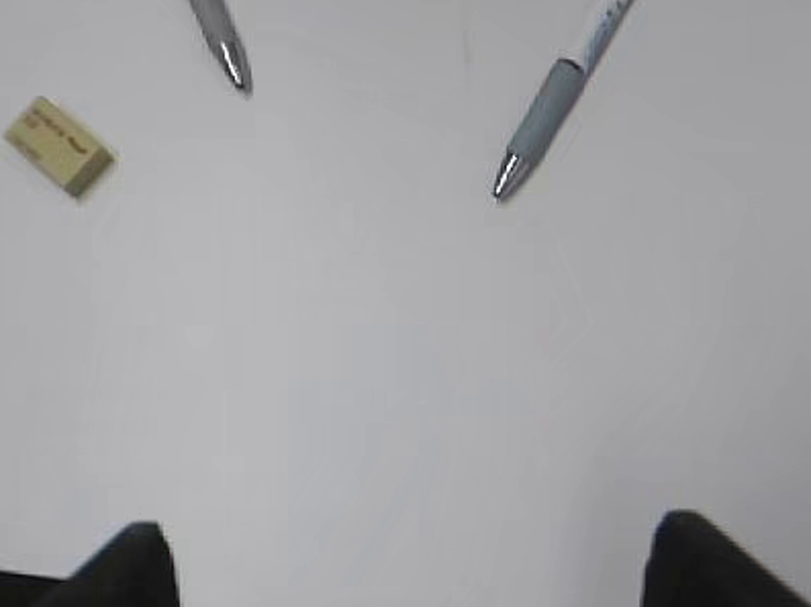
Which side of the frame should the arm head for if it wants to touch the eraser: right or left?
Left

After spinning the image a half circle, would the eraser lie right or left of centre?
Right

